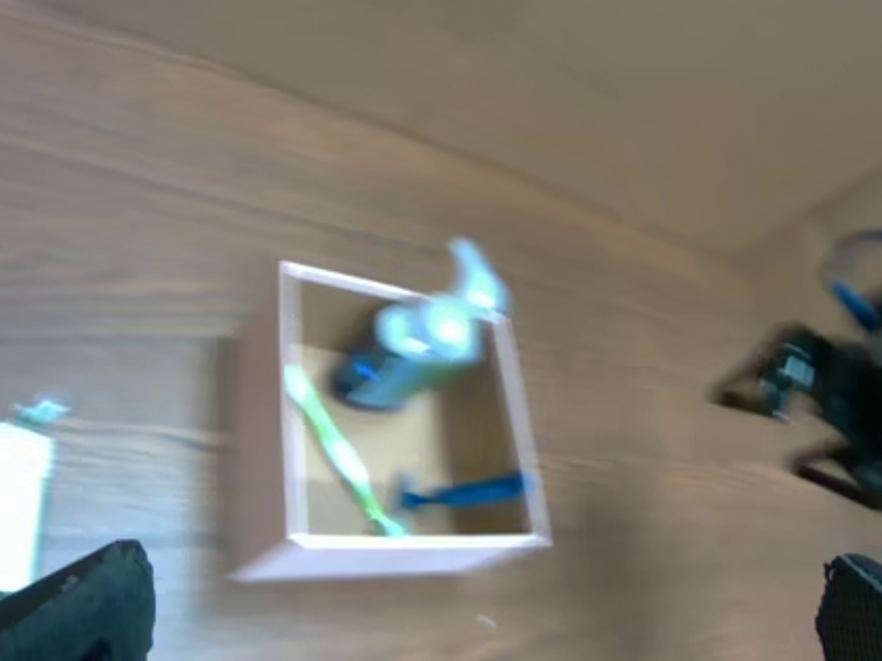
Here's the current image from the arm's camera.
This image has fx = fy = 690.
1. how far left or right do the fingers have to go to be in line with the bottle located at 424,342
Report lengths in meters.
left: 0.046 m
2. How much further along its pointing direction must the tool tip go to reach the level of the bottle located at 424,342 in meters?
0.368 m
